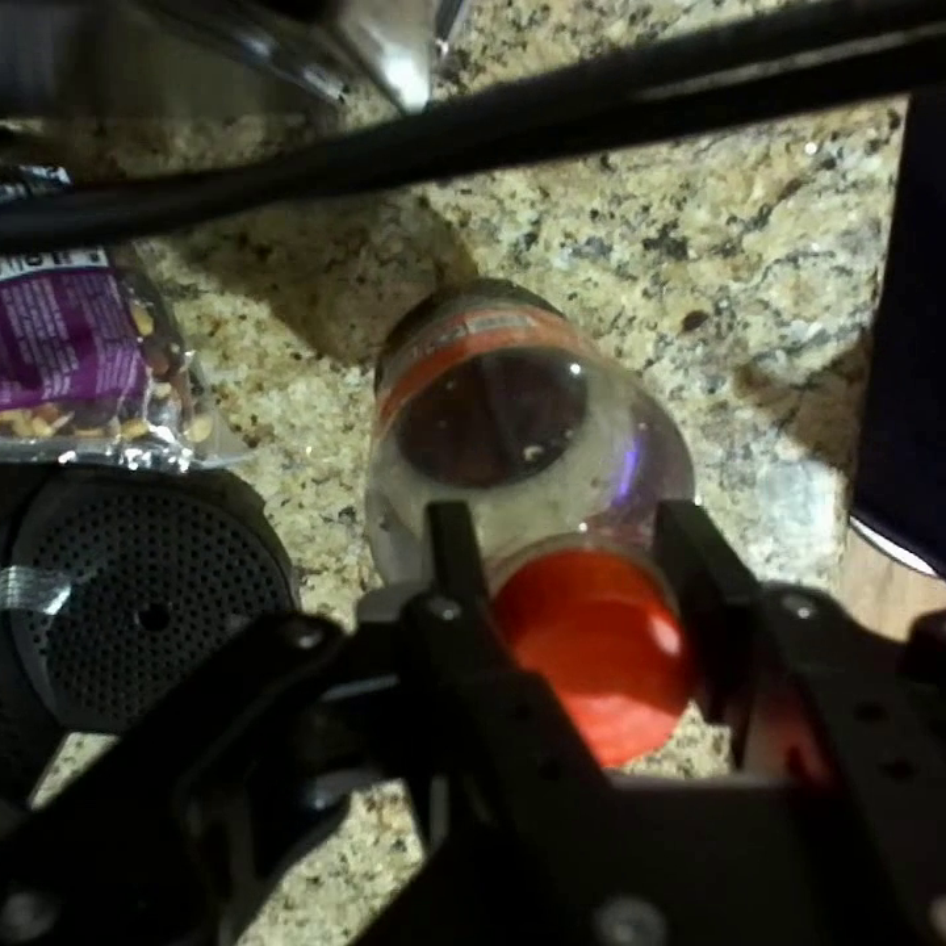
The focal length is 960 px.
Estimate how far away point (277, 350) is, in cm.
39.7
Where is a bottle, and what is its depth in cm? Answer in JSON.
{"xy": [522, 428], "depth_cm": 19.1}
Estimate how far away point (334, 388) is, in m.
0.40
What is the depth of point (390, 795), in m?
0.46
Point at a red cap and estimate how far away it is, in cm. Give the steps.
Location: (585, 619)
Endpoints: (535, 558), (673, 727)
Span in the image = √((673 - 535)² + (727 - 558)²) = 218 px
Actual span ≈ 3.2 cm
Distance = focal length · actual span / span in the image = 960 · 3.2 / 218 = 14.1 cm
